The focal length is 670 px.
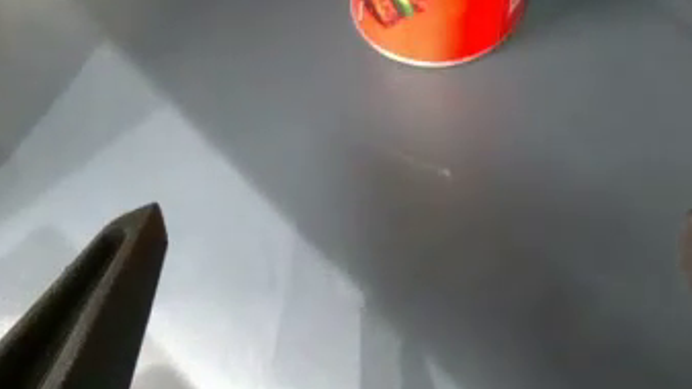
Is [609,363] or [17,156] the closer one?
[609,363]

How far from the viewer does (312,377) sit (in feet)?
0.712

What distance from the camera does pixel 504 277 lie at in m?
0.223

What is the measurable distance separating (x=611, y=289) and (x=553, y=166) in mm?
48

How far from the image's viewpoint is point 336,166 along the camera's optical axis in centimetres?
24.8

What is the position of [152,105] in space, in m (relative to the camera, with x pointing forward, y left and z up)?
(0.270, 0.076, 0.035)

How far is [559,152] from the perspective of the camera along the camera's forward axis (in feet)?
0.779

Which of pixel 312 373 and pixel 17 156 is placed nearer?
pixel 312 373

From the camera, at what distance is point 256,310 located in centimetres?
22.9

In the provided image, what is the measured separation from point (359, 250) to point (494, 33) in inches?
3.70

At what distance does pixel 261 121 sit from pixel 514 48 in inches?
3.97

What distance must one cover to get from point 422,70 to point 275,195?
74mm

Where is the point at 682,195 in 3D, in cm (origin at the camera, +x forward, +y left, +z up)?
(22.4, -11.6, 0.0)

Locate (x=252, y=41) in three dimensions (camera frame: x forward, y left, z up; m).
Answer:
(0.276, 0.037, 0.061)

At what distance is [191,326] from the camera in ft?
0.754

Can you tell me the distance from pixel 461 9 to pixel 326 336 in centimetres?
12.0

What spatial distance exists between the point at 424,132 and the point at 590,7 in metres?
0.083

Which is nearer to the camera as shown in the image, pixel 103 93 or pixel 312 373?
pixel 312 373

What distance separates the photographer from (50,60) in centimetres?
28.7

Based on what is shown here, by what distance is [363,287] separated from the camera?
0.228 m

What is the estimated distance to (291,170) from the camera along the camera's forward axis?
250mm
